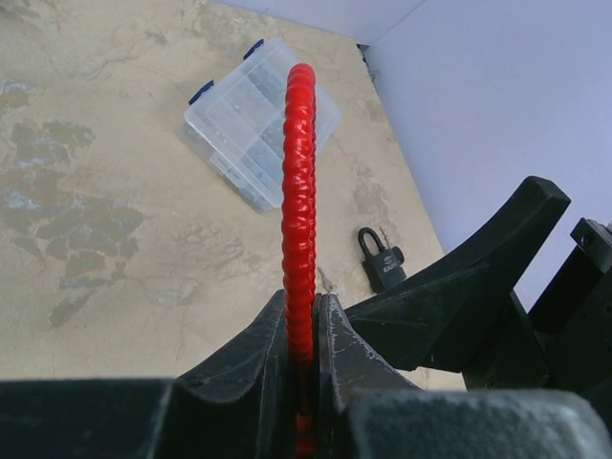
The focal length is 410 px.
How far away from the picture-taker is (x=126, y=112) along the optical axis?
404mm

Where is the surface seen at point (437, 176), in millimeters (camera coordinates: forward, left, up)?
(744, -242, 97)

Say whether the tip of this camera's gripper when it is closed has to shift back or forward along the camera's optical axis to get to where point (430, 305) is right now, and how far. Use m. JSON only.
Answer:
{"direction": "forward", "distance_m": 0.021}

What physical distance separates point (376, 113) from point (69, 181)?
0.506m

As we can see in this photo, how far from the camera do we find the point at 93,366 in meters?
0.316

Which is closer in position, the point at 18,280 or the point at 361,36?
the point at 18,280

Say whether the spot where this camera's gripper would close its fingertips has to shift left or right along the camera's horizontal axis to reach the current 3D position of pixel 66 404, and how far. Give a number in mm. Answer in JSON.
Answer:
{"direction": "left", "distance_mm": 20}

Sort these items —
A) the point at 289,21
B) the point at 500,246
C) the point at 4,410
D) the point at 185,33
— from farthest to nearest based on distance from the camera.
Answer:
1. the point at 289,21
2. the point at 185,33
3. the point at 500,246
4. the point at 4,410

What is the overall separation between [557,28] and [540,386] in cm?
62.3

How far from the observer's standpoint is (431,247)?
27.00 inches

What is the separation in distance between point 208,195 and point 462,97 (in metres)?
0.486

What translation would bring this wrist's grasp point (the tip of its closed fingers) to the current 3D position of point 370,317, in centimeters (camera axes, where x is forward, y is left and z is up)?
(2.4, -2.6, -1.2)

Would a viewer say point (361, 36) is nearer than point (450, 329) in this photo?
No

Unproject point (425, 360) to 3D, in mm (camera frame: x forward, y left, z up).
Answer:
(185, -55, -60)

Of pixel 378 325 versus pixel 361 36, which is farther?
pixel 361 36

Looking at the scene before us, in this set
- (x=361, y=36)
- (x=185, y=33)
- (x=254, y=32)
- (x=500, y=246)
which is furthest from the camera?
(x=361, y=36)

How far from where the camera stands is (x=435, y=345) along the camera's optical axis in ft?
0.592

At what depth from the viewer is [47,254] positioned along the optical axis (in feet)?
1.056

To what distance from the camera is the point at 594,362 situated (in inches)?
5.01

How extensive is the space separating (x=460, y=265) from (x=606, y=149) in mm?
550

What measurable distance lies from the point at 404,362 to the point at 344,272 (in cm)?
34.4

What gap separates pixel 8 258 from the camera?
12.03 inches

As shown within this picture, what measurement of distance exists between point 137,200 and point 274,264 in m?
0.156

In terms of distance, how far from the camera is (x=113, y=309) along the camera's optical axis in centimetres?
33.8

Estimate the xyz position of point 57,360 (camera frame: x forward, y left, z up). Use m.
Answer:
(0.304, 0.177, -0.094)

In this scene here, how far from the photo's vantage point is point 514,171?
64.9 centimetres

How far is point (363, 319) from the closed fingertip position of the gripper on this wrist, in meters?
0.036
